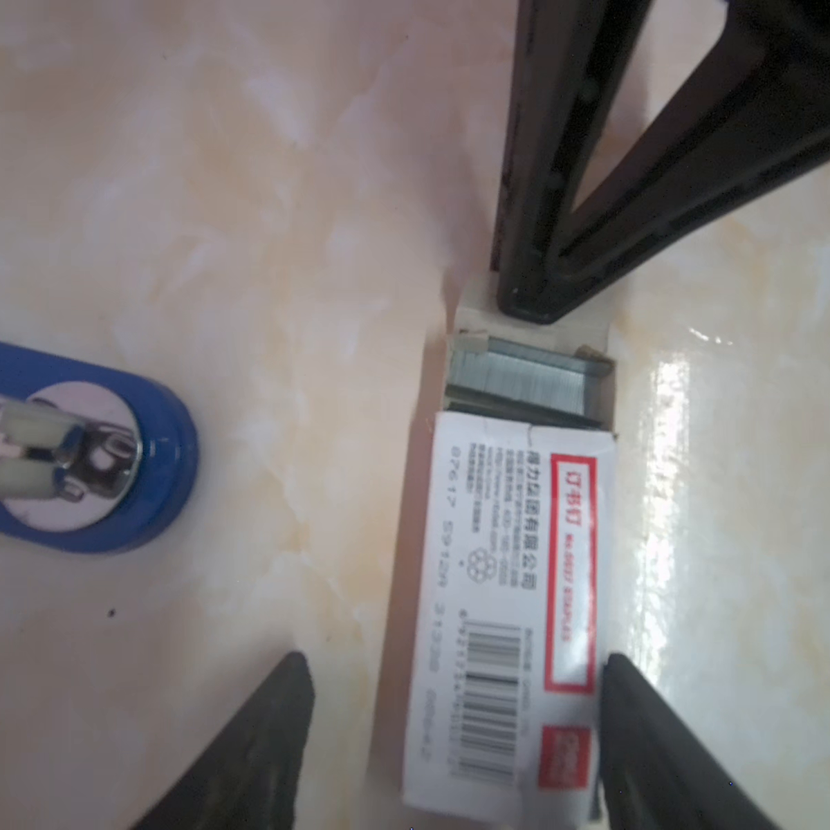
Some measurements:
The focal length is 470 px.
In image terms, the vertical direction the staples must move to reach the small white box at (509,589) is down.
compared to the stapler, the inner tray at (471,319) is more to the right in this shot.
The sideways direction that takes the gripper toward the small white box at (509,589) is right.
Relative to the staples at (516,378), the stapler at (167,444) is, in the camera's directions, 7.6 centimetres to the left, 1.4 centimetres down and 1.3 centimetres back.
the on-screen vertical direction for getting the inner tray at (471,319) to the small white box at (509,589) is down
